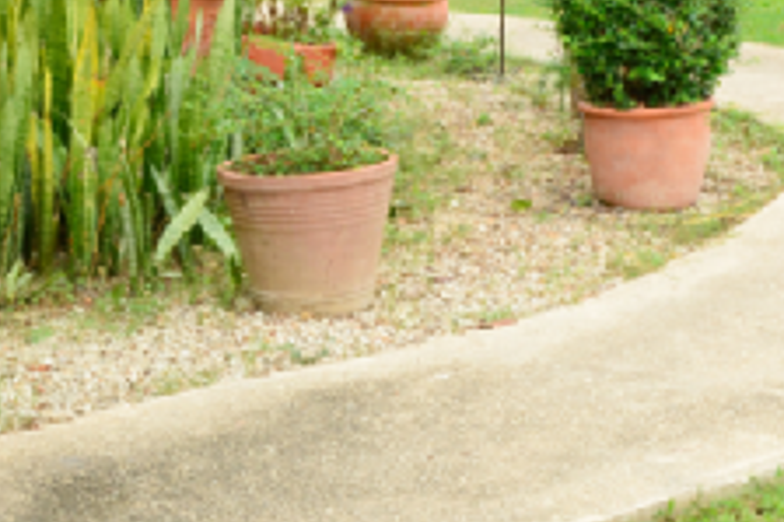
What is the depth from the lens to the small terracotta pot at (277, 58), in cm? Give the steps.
Opposite edges: (245, 53), (336, 62)
Real size across the line of sight ≈ 38.3 cm
Size in the image = √((336 - 245)² + (62 - 53)²) = 91 px
Focal length ≈ 1800 px
Depth = focal length × real size / size in the image = 1800 × 38.3 / 91 = 757.6 cm
